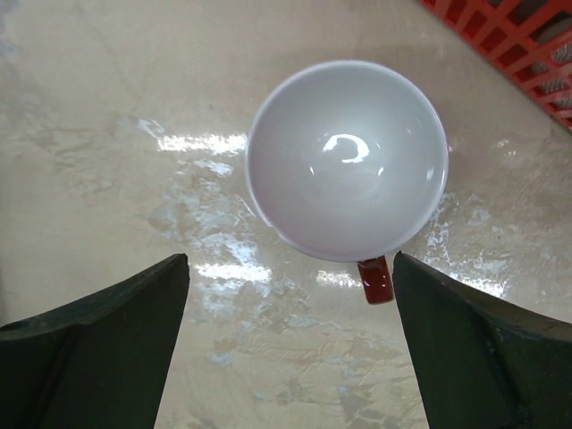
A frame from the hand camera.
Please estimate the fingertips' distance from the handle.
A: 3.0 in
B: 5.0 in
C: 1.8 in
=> A
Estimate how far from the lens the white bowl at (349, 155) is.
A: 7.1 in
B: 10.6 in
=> B
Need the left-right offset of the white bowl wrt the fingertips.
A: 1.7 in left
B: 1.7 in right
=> B
